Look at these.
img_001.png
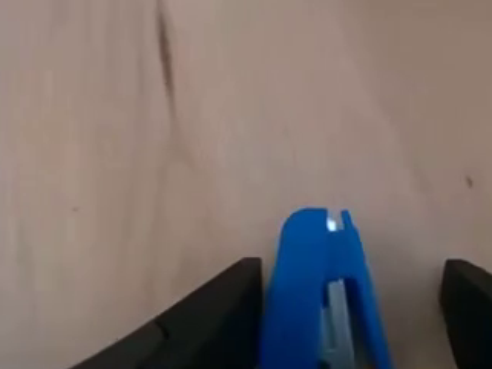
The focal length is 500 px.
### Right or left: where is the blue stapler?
right

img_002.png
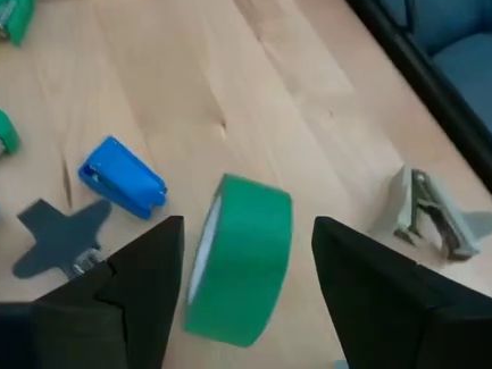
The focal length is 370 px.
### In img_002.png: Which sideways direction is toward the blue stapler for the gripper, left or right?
left

